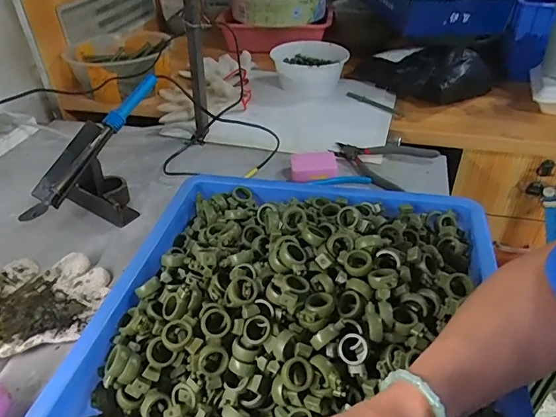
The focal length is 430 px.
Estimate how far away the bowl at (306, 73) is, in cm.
97.7
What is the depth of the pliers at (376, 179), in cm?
75.2
